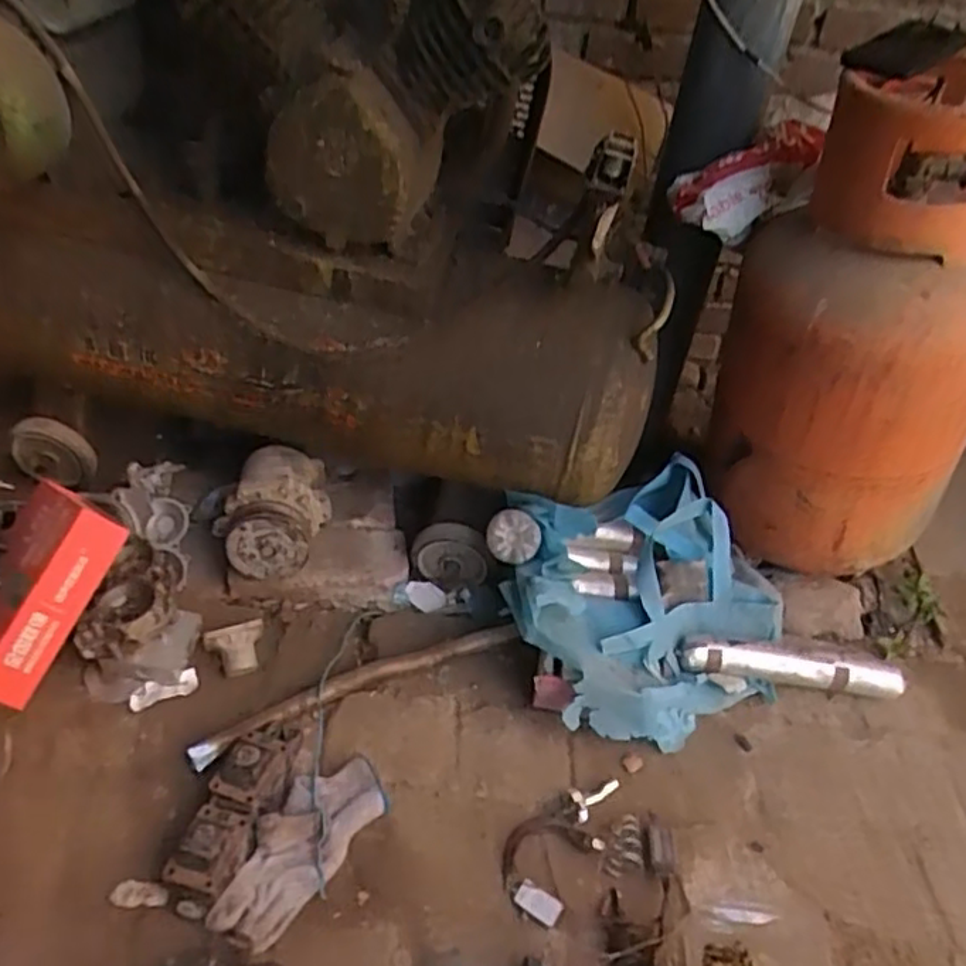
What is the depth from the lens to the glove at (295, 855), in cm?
82.1
